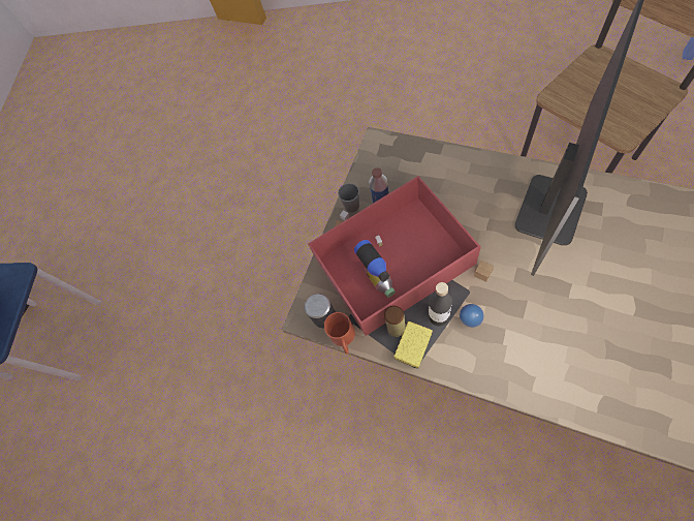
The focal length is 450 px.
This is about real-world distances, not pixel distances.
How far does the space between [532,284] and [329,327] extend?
0.604 metres

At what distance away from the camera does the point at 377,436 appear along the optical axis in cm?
187.2

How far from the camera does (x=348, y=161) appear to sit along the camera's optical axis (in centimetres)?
247.3

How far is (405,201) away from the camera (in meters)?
1.457

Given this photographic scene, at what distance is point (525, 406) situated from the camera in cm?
118.5

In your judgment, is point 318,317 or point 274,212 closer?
point 318,317

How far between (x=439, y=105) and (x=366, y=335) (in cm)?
169.6

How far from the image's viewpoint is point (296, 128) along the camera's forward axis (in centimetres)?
262.6

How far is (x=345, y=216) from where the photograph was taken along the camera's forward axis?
148.0 centimetres

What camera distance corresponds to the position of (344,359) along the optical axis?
6.650 feet

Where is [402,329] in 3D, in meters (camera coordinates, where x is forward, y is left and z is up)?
(1.260, -0.154, -0.192)

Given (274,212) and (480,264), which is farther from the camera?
(274,212)

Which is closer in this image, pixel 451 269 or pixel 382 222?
pixel 451 269

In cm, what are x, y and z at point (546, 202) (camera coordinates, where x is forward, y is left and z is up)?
(133.6, -59.2, 17.3)

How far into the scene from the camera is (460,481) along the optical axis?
5.777 feet

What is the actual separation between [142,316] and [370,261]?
1.493 m

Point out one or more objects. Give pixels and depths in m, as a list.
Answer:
- bottle (378, 185): 1.385 m
- ball (471, 315): 1.239 m
- sponge (413, 344): 1.262 m

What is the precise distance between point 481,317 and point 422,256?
26.7 centimetres
